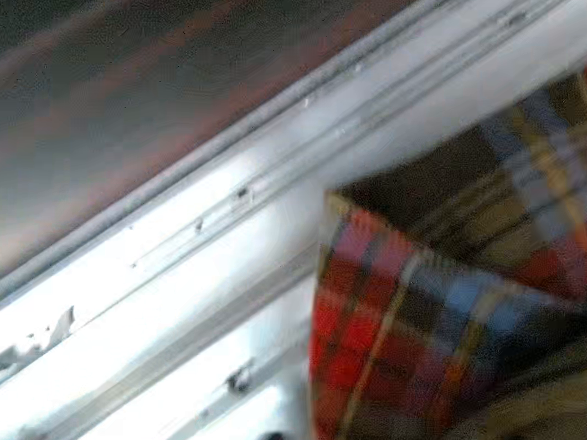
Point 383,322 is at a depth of 10.2 centimeters.
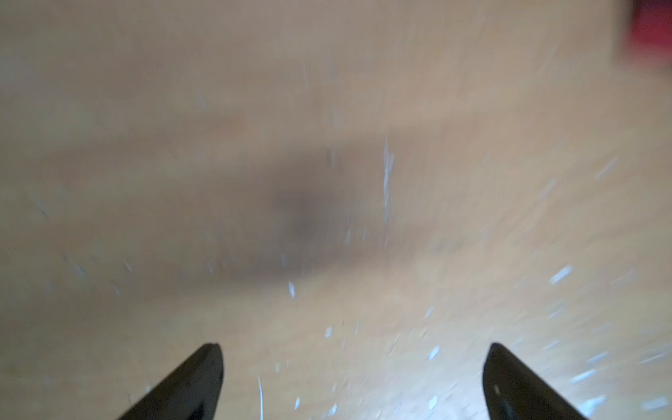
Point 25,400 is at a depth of 20.2 centimeters.
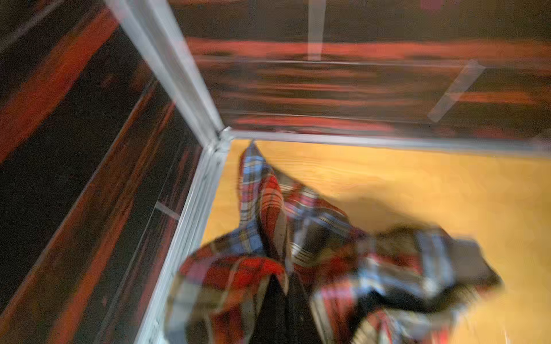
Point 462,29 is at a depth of 23.1 centimeters.
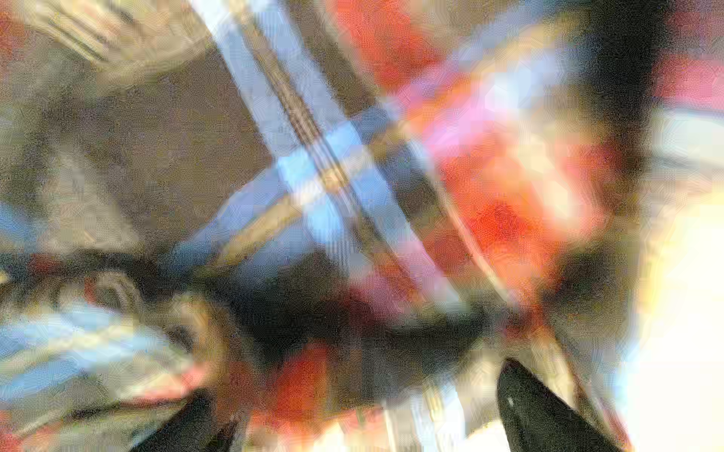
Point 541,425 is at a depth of 7.0 centimeters.
